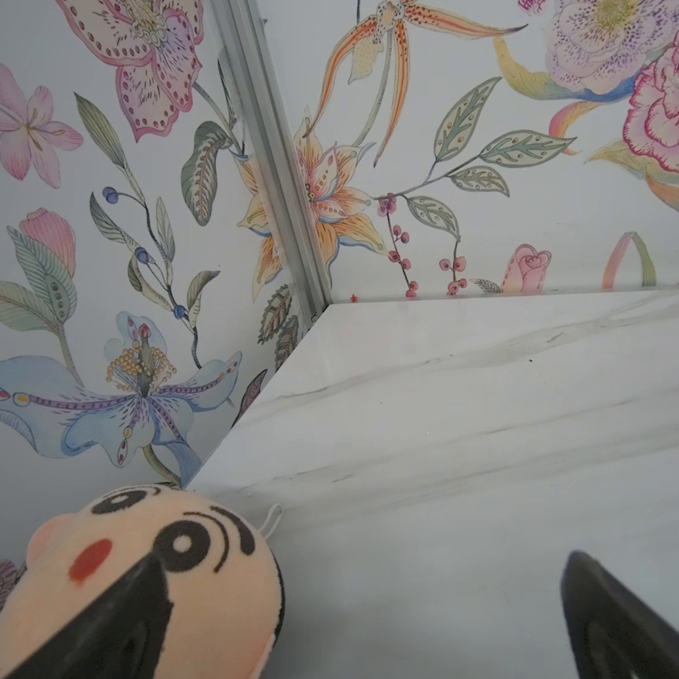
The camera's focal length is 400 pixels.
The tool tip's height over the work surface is 12.3 cm.
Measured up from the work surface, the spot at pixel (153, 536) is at 8.6 cm.
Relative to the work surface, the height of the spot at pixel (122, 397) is 5.6 cm.
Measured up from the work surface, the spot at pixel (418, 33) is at 24.7 cm.
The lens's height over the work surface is 21.2 cm.
